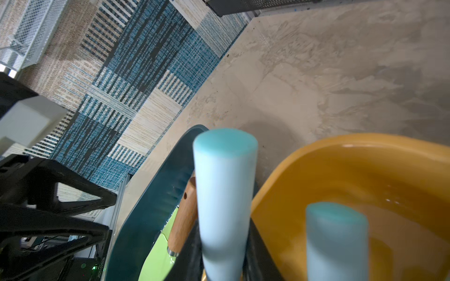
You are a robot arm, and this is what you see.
1. Along the approach direction, how far is the yellow bin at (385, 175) past the fingertips? (Unit: m) Tell me briefly.
Something like 0.011 m.
2. So if I just push forward from here, do I pass within 0.05 m of the yellow bin?
No.
